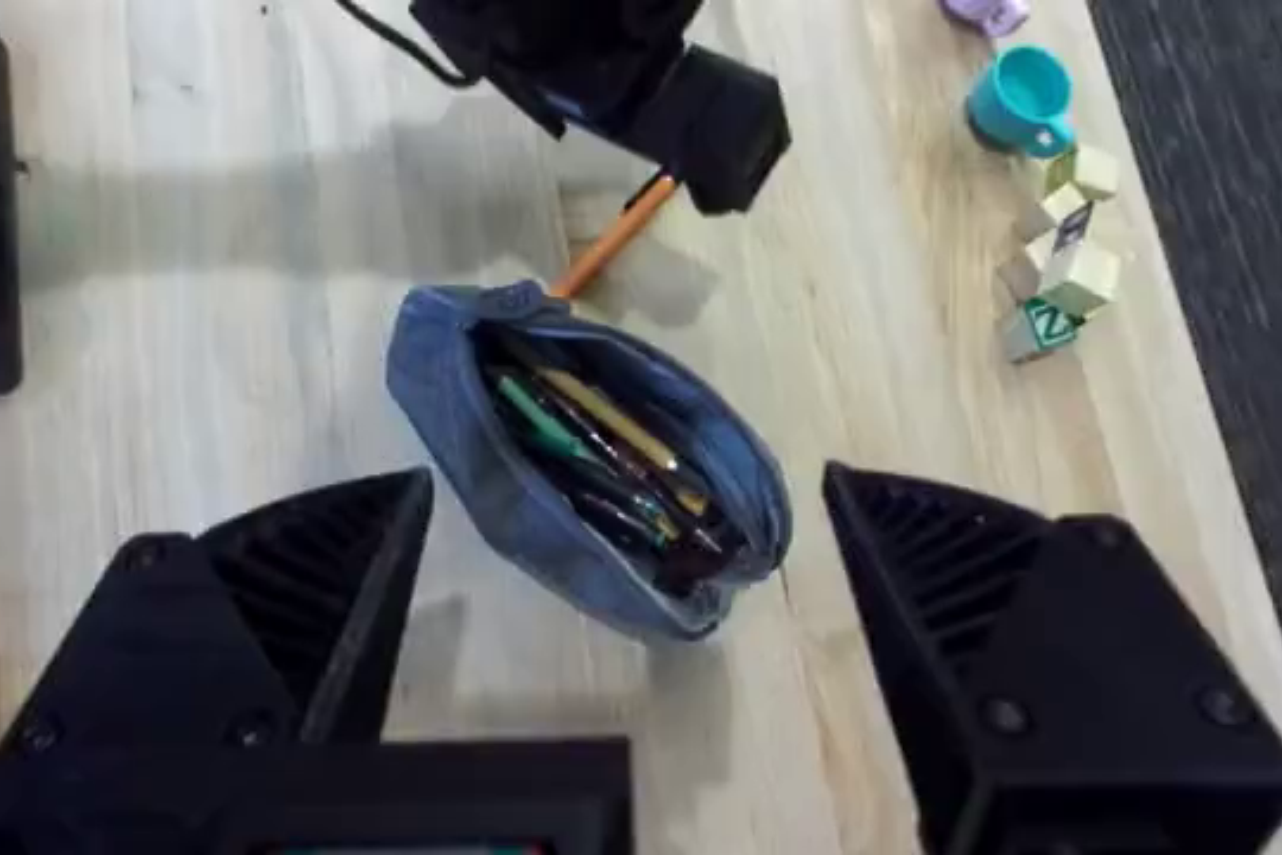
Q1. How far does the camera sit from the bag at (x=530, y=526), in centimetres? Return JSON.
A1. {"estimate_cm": 39.7}

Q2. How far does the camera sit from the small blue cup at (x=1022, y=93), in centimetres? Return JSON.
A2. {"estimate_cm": 57.4}

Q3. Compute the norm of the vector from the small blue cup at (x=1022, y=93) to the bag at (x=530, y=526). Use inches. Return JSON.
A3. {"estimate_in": 17.4}

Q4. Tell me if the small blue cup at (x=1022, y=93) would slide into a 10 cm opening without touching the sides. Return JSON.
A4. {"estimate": true}

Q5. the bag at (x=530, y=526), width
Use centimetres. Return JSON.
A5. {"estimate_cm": 12.3}

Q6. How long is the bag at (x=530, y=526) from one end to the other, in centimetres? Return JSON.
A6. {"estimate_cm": 22.6}

